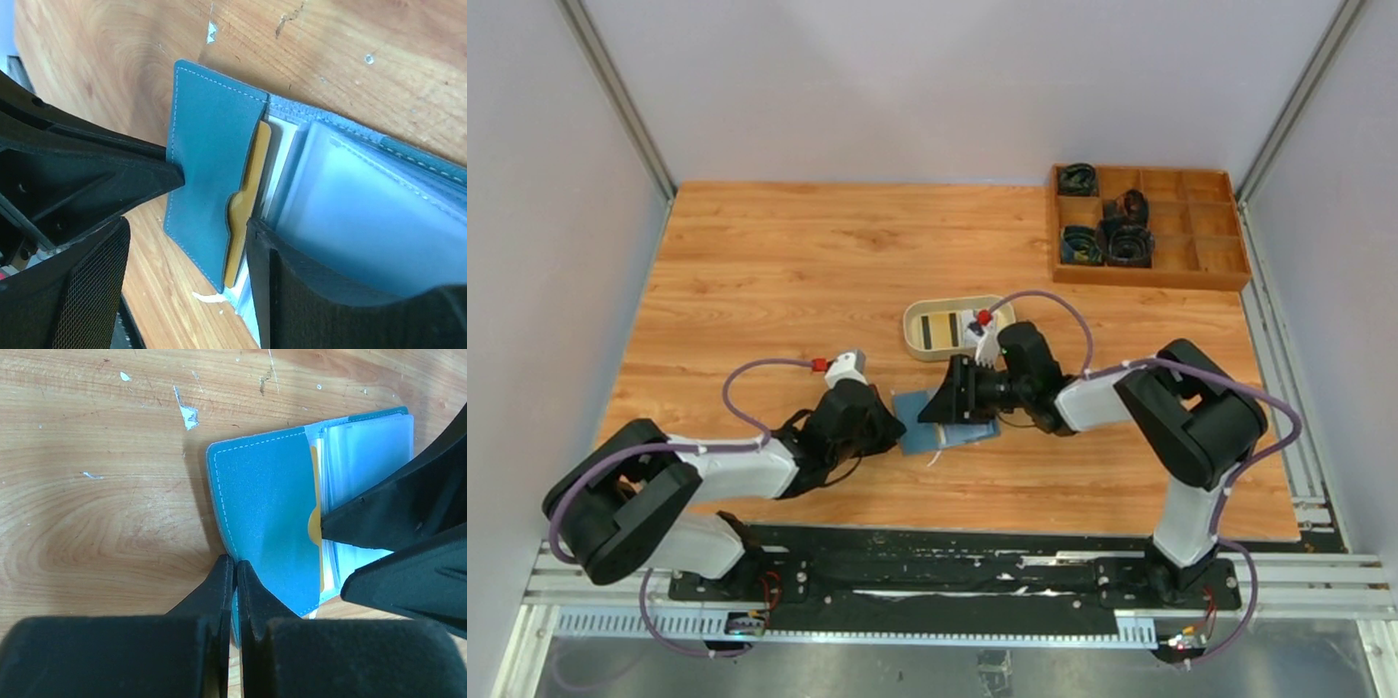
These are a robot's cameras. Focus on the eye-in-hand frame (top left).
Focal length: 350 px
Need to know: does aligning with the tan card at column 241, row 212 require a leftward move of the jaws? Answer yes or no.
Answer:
No
